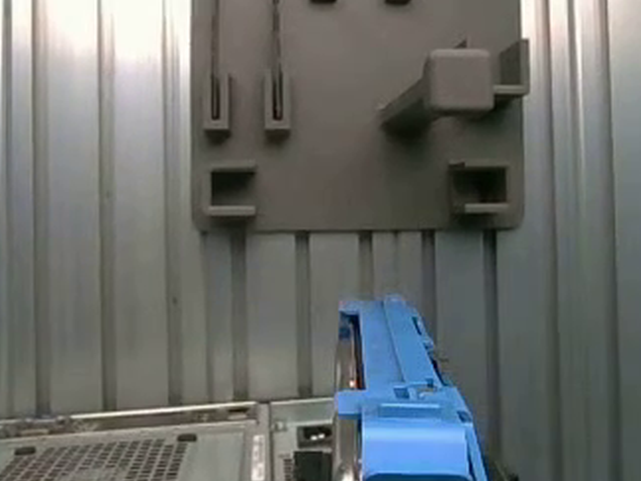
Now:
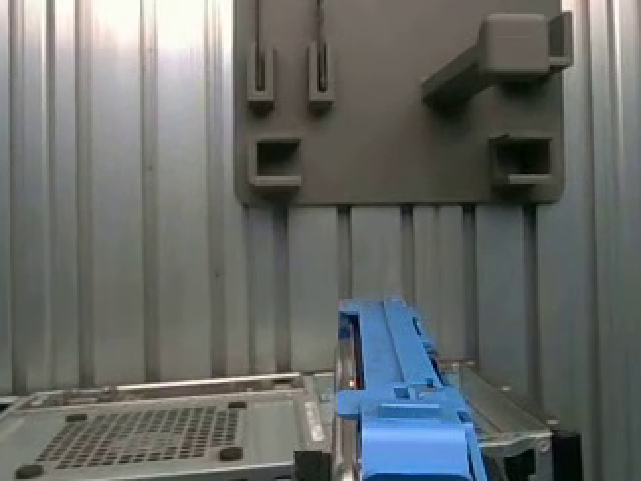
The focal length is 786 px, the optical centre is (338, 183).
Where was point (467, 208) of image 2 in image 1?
[427, 234]
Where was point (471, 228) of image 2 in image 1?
[431, 254]
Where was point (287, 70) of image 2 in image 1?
[243, 98]
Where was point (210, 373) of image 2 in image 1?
[167, 401]
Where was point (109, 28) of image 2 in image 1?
[66, 55]
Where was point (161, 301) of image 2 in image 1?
[118, 329]
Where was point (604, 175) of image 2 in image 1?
[565, 200]
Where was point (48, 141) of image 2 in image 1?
[4, 168]
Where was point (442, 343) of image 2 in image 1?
hidden
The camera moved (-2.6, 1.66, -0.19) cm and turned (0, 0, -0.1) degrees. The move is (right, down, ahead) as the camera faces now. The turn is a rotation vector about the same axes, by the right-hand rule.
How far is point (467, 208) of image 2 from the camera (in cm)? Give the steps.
Same point in image 1: (427, 234)
Lens distortion: small
With the camera's turn undone = (427, 234) rotated by (0, 0, 0.1) degrees = (427, 234)
Shift in x = 427 − 467 = -40 px
Pixels from centre = 427 − 338 = 89 px
Depth = (focal length × move right − pixels from centre × move ahead) / shift = (786 × (-2.6) − 89 × (-0.19)) / (-40) = (-2043.6 − (-16.91)) / (-40) = -2026.69 / (-40) = 50.7 cm
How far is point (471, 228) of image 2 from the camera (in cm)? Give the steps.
Same point in image 1: (431, 254)
Lens distortion: small
With the camera's turn undone = (431, 254) rotated by (0, 0, 0.1) degrees = (431, 254)
Shift in x = 431 − 471 = -40 px
Pixels from centre = 431 − 338 = 93 px
Depth = (focal length × move right − pixels from centre × move ahead) / shift = (786 × (-2.6) − 93 × (-0.19)) / (-40) = (-2043.6 − (-17.67)) / (-40) = -2025.93 / (-40) = 50.6 cm
